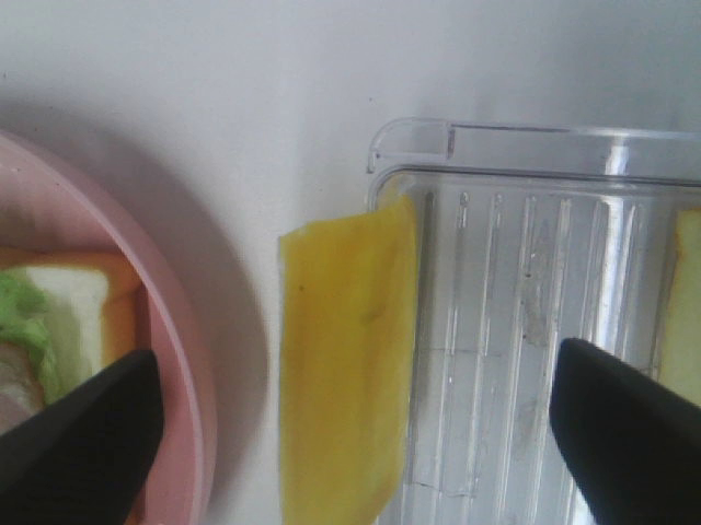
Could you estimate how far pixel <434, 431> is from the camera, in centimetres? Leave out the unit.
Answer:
19.8
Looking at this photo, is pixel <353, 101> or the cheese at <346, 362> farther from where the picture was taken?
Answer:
pixel <353, 101>
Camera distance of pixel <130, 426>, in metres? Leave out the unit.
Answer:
0.106
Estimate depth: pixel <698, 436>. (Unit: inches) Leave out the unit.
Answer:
3.2
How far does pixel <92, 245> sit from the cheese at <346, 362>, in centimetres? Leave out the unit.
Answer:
11.3
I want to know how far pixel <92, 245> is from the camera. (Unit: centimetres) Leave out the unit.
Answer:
19.4
